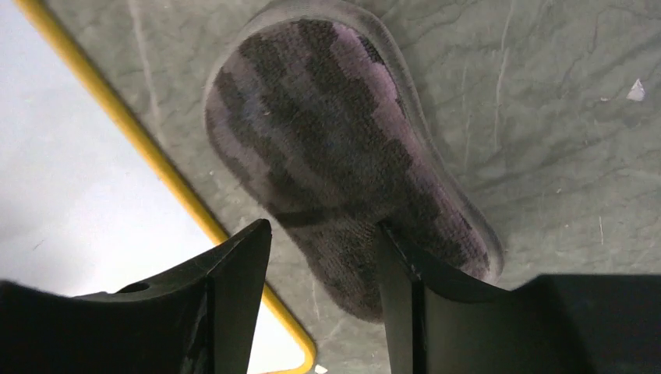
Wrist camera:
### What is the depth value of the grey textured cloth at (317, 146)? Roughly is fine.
5 inches.

